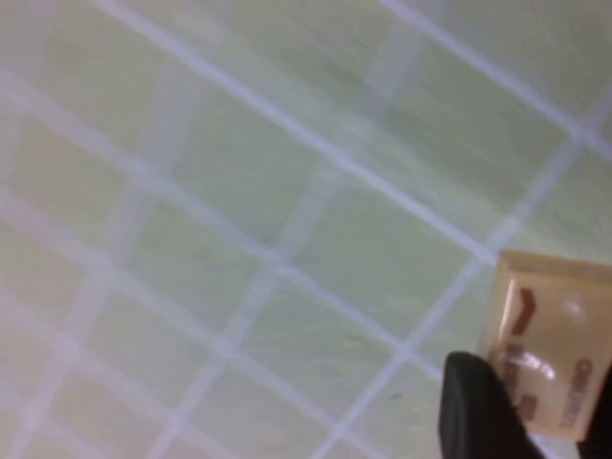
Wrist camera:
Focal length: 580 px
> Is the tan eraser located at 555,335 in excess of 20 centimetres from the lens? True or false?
False.
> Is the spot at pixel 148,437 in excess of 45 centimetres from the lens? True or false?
False.
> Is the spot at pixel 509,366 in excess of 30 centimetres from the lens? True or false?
False.
